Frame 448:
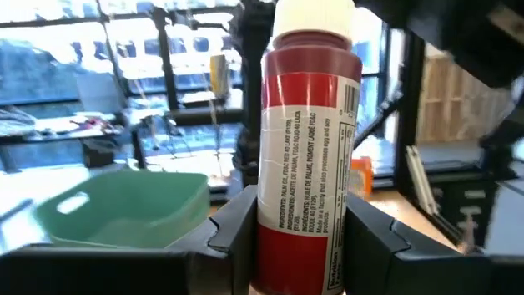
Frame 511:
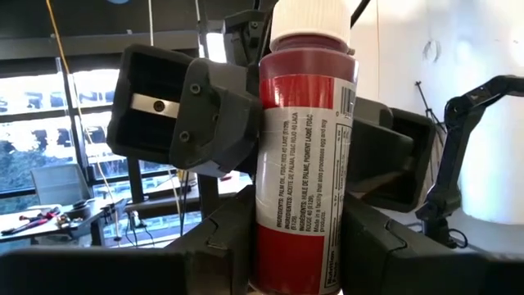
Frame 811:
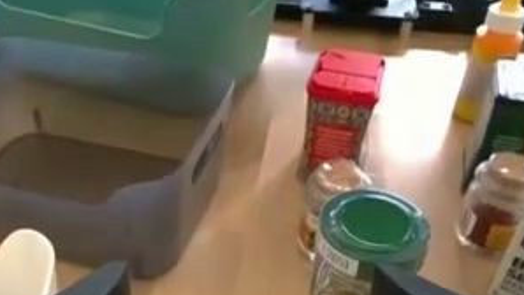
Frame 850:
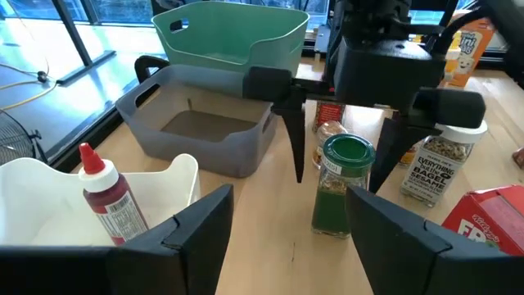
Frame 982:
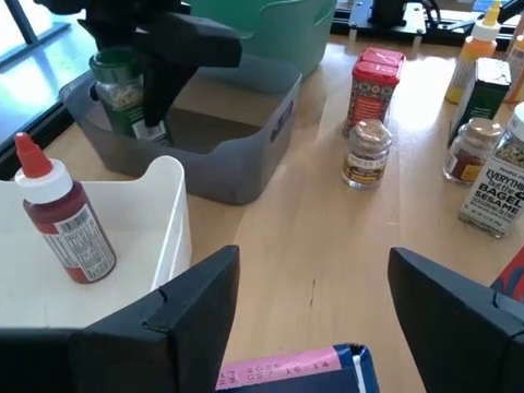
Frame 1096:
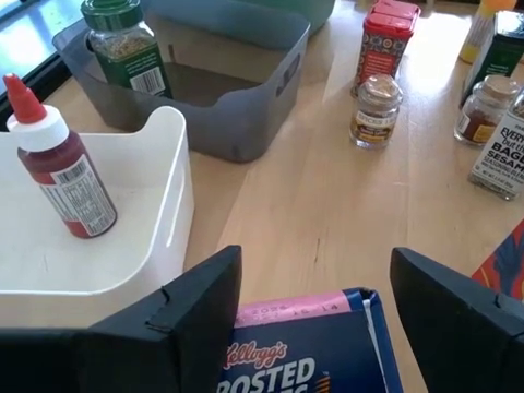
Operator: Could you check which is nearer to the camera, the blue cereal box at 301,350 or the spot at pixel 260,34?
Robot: the blue cereal box at 301,350
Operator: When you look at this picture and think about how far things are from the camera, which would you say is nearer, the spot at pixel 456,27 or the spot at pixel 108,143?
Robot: the spot at pixel 108,143
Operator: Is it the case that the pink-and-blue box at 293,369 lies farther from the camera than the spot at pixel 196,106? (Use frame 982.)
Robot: no
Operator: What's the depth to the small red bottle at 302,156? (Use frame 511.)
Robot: 0.08 metres
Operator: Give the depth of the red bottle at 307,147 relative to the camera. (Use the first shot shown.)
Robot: 0.08 metres
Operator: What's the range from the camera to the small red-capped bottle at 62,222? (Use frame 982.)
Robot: 0.23 metres
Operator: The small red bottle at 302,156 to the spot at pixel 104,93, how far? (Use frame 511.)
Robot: 3.57 metres
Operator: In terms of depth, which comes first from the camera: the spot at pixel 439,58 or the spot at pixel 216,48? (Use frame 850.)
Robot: the spot at pixel 439,58
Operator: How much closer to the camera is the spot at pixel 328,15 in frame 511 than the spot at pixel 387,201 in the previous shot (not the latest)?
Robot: 0.25 metres
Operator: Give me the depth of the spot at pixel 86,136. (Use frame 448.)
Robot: 1.75 metres
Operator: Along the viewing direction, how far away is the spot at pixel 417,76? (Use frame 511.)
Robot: 3.19 metres
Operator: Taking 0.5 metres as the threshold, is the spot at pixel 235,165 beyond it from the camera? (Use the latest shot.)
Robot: no
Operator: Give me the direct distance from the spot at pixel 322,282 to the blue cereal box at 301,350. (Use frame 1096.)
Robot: 0.16 metres
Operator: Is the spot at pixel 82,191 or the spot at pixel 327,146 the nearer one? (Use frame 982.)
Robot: the spot at pixel 82,191
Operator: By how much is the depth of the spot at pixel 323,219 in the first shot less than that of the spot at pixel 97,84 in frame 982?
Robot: 0.23 metres
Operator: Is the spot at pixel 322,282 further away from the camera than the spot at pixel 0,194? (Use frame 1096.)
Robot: no
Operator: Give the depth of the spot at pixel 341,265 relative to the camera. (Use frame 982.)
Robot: 0.28 metres
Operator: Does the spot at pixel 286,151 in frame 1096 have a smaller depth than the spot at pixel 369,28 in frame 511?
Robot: yes
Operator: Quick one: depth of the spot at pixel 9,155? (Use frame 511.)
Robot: 2.88 metres
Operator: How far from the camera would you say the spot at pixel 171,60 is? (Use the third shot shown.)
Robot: 0.41 metres
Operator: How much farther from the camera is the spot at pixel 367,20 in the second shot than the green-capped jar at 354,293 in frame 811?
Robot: 2.86 metres
